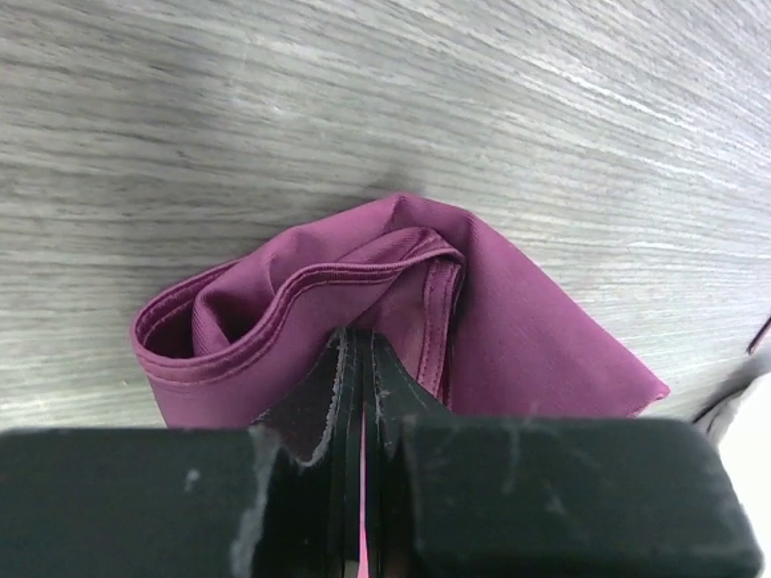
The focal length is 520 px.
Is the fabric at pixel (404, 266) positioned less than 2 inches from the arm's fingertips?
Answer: Yes
